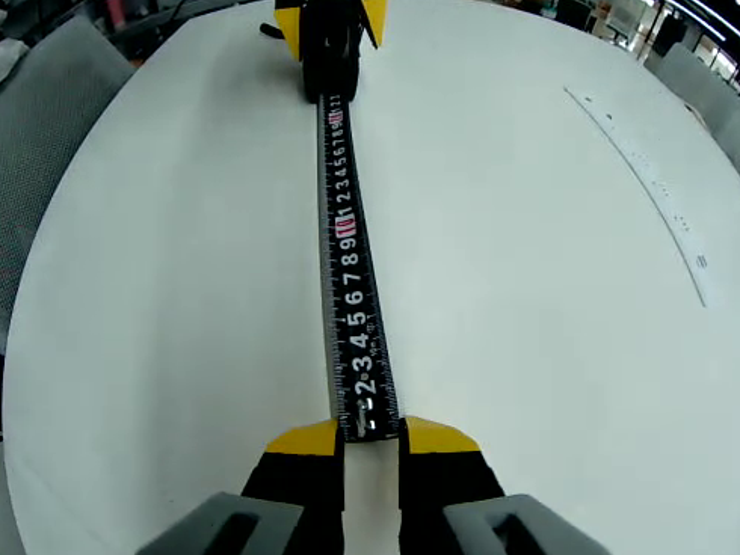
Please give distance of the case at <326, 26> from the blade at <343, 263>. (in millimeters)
roughly 182 millimeters
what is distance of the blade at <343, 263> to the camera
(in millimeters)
roughly 152 millimeters
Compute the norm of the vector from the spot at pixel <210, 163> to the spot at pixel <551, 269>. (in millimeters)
roughly 239 millimeters
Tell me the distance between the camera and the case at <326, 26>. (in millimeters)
roughly 181 millimeters
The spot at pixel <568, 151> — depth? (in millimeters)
roughly 226 millimeters
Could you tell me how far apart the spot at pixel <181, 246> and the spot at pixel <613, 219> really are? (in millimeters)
roughly 305 millimeters
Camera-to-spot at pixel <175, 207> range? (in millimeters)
roughly 181 millimeters
